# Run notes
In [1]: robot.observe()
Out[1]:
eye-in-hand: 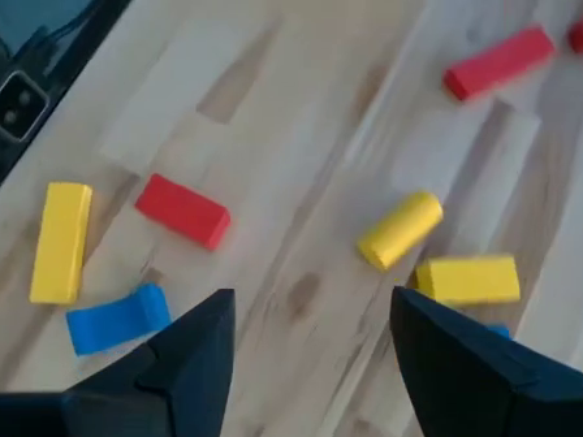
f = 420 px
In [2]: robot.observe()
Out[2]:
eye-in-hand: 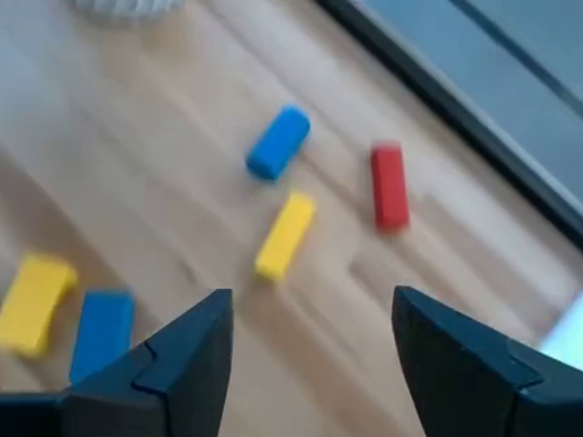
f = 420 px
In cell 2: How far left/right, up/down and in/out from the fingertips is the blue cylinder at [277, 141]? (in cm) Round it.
1 cm to the left, 0 cm up, 26 cm forward
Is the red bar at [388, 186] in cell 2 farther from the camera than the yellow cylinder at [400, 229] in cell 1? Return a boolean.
True
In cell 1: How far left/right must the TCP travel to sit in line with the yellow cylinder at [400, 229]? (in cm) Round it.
8 cm to the right
